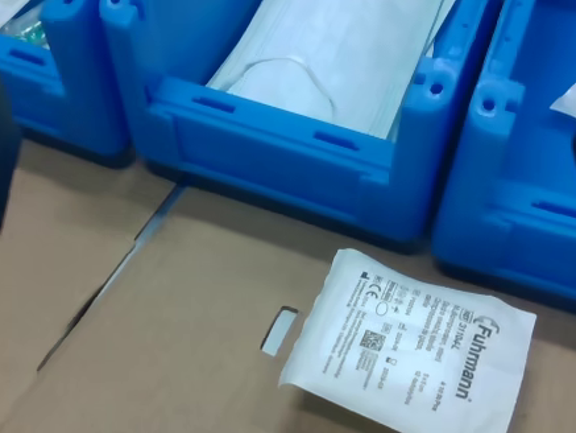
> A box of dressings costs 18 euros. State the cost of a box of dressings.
A box of dressings costs 18 euros.
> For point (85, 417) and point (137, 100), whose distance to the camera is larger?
Point (137, 100) is more distant.
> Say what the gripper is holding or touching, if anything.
Nothing that can be seen.
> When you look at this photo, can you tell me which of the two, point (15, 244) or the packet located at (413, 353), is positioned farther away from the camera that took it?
Point (15, 244) is further.
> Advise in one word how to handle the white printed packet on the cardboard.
Gently
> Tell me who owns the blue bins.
Can't tell from the photo.
